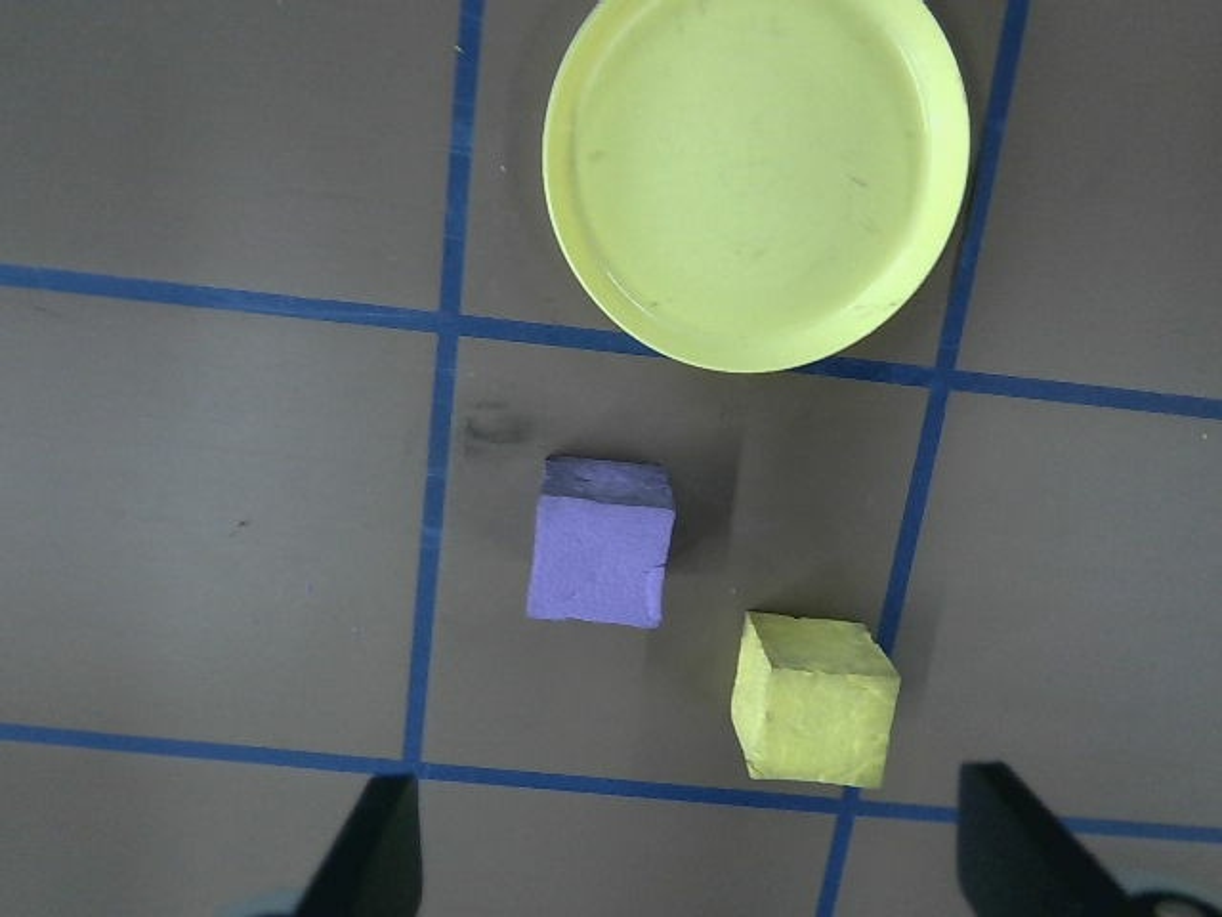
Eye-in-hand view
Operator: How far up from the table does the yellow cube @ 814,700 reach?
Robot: 63 mm
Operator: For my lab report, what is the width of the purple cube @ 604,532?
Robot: 57 mm
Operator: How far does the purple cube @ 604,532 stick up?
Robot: 66 mm
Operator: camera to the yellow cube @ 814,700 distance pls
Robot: 408 mm
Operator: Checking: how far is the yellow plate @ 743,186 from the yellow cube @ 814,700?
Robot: 240 mm
